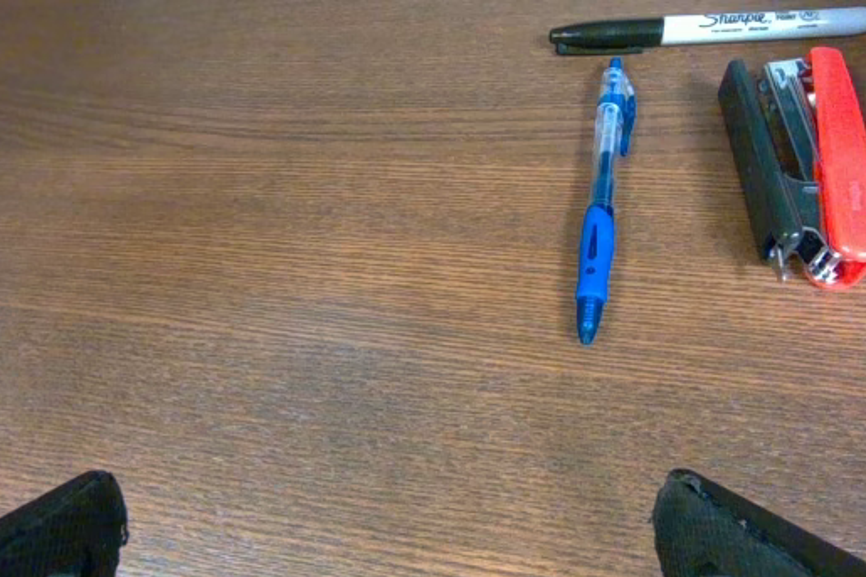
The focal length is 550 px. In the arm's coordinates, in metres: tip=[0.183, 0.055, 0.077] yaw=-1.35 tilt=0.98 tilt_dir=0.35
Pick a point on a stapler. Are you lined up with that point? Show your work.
Stapler: pixel (792, 116)
Spot straight below the gripper: (448, 549)
Offset right in the picture ≈ 0.138 m
Offset up in the picture ≈ 0.145 m
Picture right, in the arm's axes = (cos(yaw), sin(yaw)) = (cos(-1.35), sin(-1.35)) = (0.219, -0.976)
Picture up, in the arm's axes = (-sin(yaw), cos(yaw)) = (0.976, 0.219)
Move = offset right * picture right + offset up * picture up = 0.138 * (0.219, -0.976) + 0.145 * (0.976, 0.219) = (0.172, -0.103) m
Target = tip + move = (0.183, 0.055) + (0.172, -0.103) = (0.355, -0.048) m
Length of the move = sqrt(0.172^2 + (-0.103)^2) = 0.200 m
Lined up (within 0.02 m)? 0.200 >= 0.02, so no
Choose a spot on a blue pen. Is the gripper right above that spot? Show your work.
Blue pen: pixel (617, 106)
Spot straight below the gripper: (448, 549)
Offset right in the picture ≈ 0.082 m
Offset up in the picture ≈ 0.172 m
Picture right, in the arm's axes = (cos(yaw), sin(yaw)) = (cos(-1.35), sin(-1.35)) = (0.219, -0.976)
Picture up, in the arm's axes = (-sin(yaw), cos(yaw)) = (0.976, 0.219)
Move = offset right * picture right + offset up * picture up = 0.082 * (0.219, -0.976) + 0.172 * (0.976, 0.219) = (0.186, -0.042) m
Target = tip + move = (0.183, 0.055) + (0.186, -0.042) = (0.369, 0.013) m
Length of the move = sqrt(0.186^2 + (-0.042)^2) = 0.191 m
Lined up (within 0.02 m)? 0.191 >= 0.02, so no
